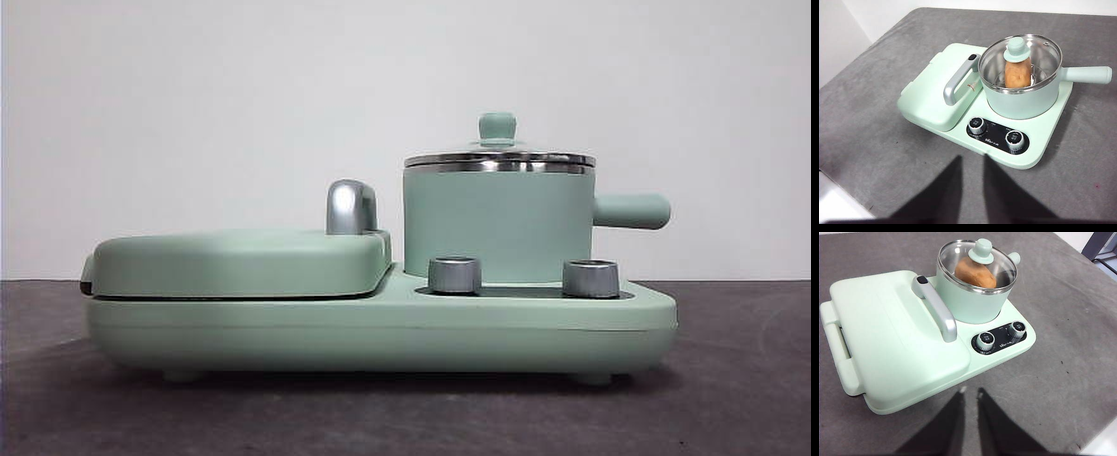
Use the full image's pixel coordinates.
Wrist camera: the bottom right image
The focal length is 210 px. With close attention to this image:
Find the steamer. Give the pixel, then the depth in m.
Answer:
(970, 297), 0.379 m

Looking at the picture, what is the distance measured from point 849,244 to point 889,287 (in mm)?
310

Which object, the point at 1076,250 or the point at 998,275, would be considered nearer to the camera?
the point at 998,275

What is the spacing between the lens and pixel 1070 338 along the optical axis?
563 millimetres

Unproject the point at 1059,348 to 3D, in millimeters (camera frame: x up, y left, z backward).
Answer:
(-11, -221, -532)

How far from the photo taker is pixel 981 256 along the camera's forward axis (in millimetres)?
384

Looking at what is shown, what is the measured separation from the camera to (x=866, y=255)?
1.887ft

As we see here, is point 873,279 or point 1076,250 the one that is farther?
point 1076,250

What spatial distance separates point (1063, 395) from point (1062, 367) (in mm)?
75

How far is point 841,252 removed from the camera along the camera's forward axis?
1.839 ft

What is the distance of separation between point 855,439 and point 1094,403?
461 mm

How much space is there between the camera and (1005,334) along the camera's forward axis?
43.7cm

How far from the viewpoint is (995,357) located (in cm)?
39.9

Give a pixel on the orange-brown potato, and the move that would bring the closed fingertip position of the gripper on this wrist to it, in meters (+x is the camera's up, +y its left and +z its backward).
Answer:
[975,273], offset (0.164, -0.006, -0.280)

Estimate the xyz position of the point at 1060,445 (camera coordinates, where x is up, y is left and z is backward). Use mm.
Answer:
(-185, -161, -388)

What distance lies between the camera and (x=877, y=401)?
283mm

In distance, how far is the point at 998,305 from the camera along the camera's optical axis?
0.41 meters

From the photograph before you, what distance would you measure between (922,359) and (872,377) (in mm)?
73

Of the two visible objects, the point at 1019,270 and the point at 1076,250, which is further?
the point at 1076,250
